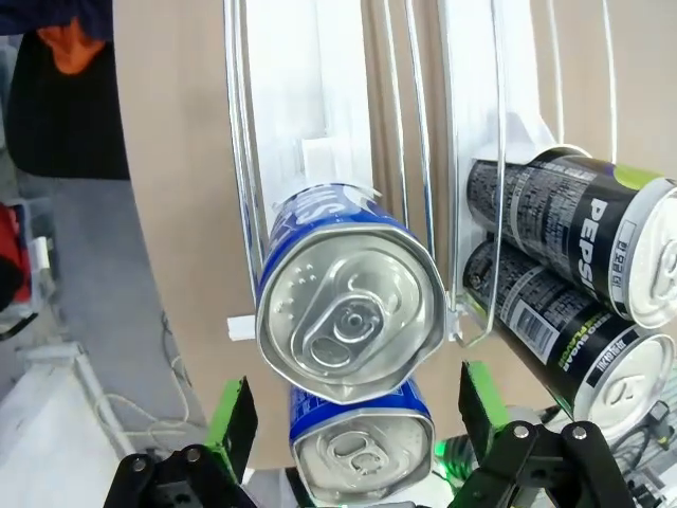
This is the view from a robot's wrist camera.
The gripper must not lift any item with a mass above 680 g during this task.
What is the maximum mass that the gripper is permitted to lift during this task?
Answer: The maximum permitted mass is 680 g.
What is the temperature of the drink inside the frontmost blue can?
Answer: The temperature of the drink cannot be determined from the photo.
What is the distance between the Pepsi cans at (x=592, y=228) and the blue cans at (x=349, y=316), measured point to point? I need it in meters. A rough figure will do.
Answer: approximately 0.09 m
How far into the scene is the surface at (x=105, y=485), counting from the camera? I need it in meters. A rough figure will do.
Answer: approximately 1.17 m
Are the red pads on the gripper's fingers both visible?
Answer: The pads are green, not red.
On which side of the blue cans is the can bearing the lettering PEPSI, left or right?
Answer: Right
